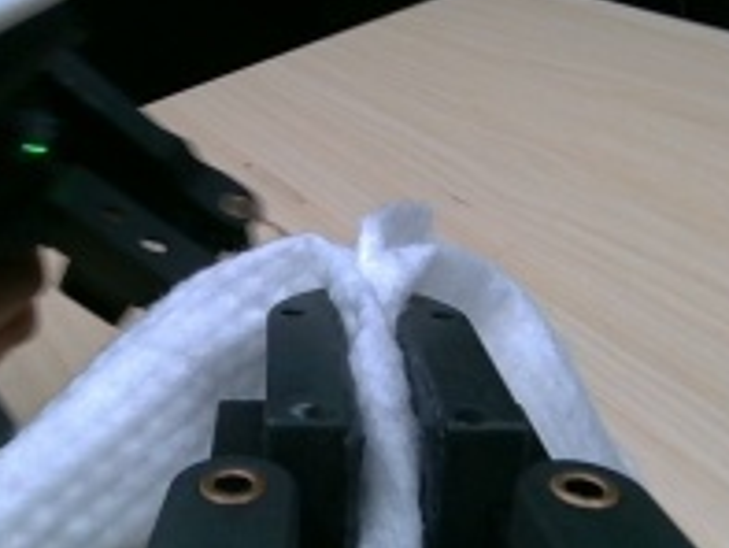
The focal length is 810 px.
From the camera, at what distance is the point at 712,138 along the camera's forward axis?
1.417 ft

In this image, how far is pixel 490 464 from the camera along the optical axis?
0.076 metres

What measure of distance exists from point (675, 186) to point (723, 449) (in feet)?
0.530

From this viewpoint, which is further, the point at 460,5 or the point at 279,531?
the point at 460,5

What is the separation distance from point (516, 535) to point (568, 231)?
0.315 m

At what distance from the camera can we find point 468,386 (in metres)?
0.083

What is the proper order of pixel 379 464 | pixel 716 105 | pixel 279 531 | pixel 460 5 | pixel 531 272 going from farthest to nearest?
pixel 460 5, pixel 716 105, pixel 531 272, pixel 379 464, pixel 279 531

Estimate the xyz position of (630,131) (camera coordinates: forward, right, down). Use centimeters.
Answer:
(44.2, 13.9, -7.5)

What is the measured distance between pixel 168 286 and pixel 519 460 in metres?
0.088

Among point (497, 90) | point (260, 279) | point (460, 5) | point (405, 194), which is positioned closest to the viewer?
point (260, 279)

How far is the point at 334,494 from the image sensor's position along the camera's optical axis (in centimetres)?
7.5

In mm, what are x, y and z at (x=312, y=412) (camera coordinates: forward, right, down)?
(77, -5, 13)

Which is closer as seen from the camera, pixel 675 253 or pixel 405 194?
pixel 675 253

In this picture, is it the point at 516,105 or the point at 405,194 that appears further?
the point at 516,105

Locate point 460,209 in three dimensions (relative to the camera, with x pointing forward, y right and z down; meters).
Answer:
(0.392, 0.045, -0.031)

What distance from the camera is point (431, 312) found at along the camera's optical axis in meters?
0.104

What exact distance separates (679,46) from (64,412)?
1.680 feet

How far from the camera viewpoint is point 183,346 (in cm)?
10.0

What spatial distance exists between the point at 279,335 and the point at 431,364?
0.018m

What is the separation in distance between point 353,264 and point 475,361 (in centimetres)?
3.1

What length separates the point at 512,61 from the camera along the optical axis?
525 millimetres

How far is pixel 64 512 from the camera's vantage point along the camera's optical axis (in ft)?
0.292

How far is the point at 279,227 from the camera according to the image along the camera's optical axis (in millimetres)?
390
